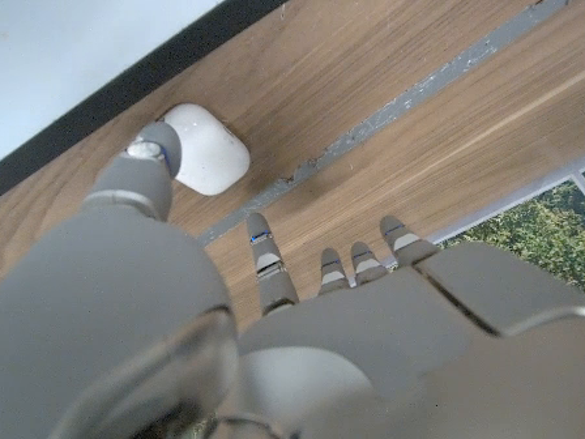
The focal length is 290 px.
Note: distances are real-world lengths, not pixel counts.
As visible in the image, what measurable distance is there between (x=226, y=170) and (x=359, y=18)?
0.354 feet

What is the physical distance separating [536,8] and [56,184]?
313 mm

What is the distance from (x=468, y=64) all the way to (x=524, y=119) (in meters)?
0.115

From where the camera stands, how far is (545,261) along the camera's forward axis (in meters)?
0.357

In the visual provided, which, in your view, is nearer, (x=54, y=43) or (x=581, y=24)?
(x=54, y=43)

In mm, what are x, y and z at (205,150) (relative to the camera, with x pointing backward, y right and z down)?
(-171, -51, -37)

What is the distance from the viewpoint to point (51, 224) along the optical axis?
0.657ft

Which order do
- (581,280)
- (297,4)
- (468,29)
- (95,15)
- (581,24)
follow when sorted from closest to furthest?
(95,15)
(297,4)
(468,29)
(581,24)
(581,280)

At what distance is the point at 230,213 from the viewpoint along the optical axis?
24.8 cm

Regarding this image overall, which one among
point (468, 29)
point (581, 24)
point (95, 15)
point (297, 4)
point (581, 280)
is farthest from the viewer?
point (581, 280)

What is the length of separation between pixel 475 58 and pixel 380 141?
7.8 centimetres

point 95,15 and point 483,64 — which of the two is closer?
point 95,15

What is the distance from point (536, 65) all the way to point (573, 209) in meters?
0.234

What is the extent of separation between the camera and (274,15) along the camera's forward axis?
0.142 m

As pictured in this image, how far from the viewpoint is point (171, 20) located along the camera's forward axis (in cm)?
12.5

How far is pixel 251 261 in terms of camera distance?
325 mm

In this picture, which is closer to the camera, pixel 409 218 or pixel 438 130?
pixel 438 130

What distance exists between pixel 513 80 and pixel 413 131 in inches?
3.19

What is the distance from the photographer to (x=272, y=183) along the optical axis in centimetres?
23.5

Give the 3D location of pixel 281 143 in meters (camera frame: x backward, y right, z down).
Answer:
(-0.205, -0.008, -0.049)

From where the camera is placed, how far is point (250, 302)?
0.416 metres

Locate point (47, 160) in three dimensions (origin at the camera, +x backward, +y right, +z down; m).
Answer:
(-0.156, -0.130, -0.029)

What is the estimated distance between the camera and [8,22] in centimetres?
11.2
